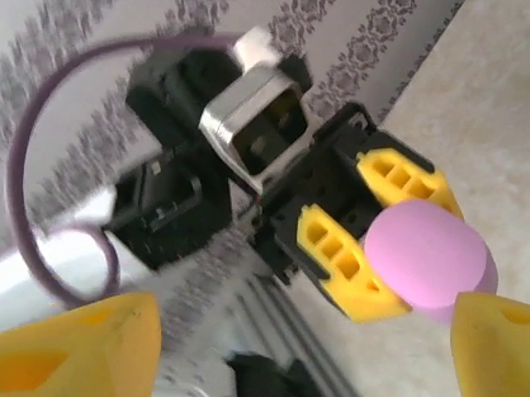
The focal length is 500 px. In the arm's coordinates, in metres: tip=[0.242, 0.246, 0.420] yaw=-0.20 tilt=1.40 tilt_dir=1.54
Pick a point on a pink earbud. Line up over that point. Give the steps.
Pink earbud: at (425, 253)
Spot straight below the gripper: below the image
Offset right in the image ≈ -0.023 m
Offset up in the image ≈ 0.074 m
Image right, in the arm's axes = (cos(yaw), sin(yaw)) = (cos(-0.20), sin(-0.20)) = (0.980, -0.199)
Image up, in the arm's axes = (-sin(yaw), cos(yaw)) = (0.199, 0.980)
Move = offset right × image right + offset up × image up = -0.023 × (0.980, -0.199) + 0.074 × (0.199, 0.980) = (-0.008, 0.077) m
Target = tip + move = (0.242, 0.246) + (-0.008, 0.077) = (0.234, 0.323) m
Distance to move = √((-0.008)² + 0.077²) = 0.077 m
Lined up to begin with (within 0.02 m)? 0.077 ≥ 0.02, so no
